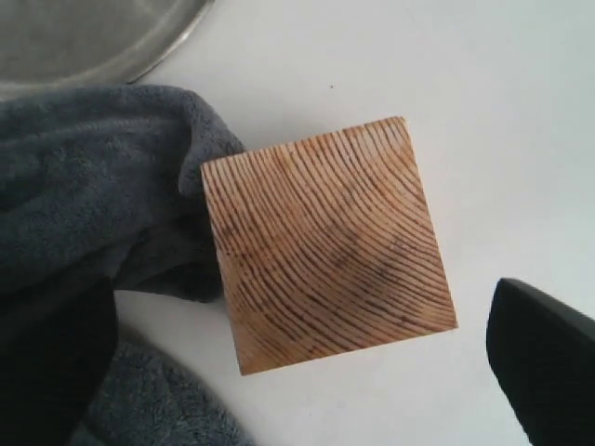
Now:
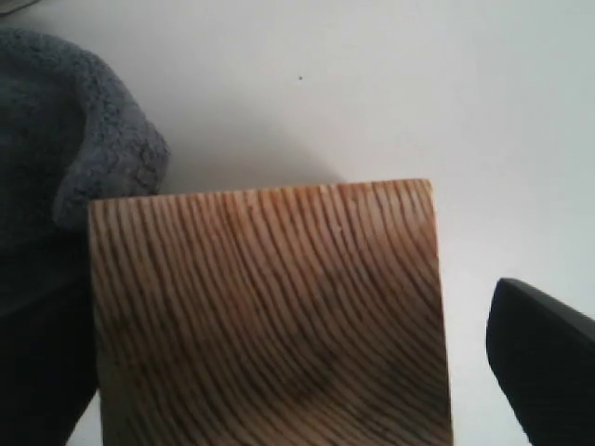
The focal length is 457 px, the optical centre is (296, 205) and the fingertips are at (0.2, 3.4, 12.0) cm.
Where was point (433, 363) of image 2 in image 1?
[423, 233]
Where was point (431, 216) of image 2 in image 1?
[407, 138]
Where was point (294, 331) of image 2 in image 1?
[330, 224]
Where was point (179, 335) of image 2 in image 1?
[261, 233]
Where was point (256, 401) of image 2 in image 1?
[312, 269]
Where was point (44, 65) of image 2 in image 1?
[163, 103]
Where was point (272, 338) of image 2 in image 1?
[317, 230]
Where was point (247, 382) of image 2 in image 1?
[305, 257]
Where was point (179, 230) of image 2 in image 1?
[252, 172]
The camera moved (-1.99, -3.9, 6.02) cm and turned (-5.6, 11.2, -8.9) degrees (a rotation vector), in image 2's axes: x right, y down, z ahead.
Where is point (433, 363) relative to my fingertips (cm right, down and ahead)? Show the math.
Match in image 1: (423, 233)
Lens distortion: small
With the camera's turn undone = (423, 233) rotated by (5.6, -11.2, 8.9) degrees = (328, 200)
Parallax in y = 200 − 363 = -163 px
Pixels from centre = 200 − 205 = -5 px
Depth = (focal length × move down − pixels from centre × move ahead) ÷ parallax = (457 × (-3.9) − (-5) × 6.02) ÷ (-163) = (-1782.3 − (-30.1)) ÷ (-163) = -1752.2 ÷ (-163) = 10.7 cm
Right of the camera = (x − centre x) × depth ÷ focal length = (433 − 296) × 10.7 ÷ 457 = 3.2 cm
Down from the camera = (y − centre y) × depth ÷ focal length = (363 − 205) × 10.7 ÷ 457 = 3.7 cm
From the fingertips = (right, down, depth) − fingertips = (3.2, 3.7, 10.7) − (0.2, 3.4, 12.0) = (3.0, 0.3, -1.3) cm
Is that point where the fingertips would close? maybe
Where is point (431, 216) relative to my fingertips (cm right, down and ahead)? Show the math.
Match in image 1: (407, 138)
Lens distortion: small
With the camera's turn undone = (407, 138) rotated by (5.6, -11.2, 8.9) degrees = (329, 105)
Parallax in y = 105 − 216 = -111 px
Pixels from centre = 105 − 205 = -100 px
Depth = (focal length × move down − pixels from centre × move ahead) ÷ parallax = (457 × (-3.9) − (-100) × 6.02) ÷ (-111) = (-1782.3 − (-602)) ÷ (-111) = -1180.3 ÷ (-111) = 10.6 cm
Right of the camera = (x − centre x) × depth ÷ focal length = (431 − 296) × 10.6 ÷ 457 = 3.1 cm
Down from the camera = (y − centre y) × depth ÷ focal length = (216 − 205) × 10.6 ÷ 457 = 0.3 cm
From the fingertips = (right, down, depth) − fingertips = (3.1, 0.3, 10.6) − (0.2, 3.4, 12.0) = (2.9, -3.1, -1.4) cm
Is that point where the fingertips would close? no
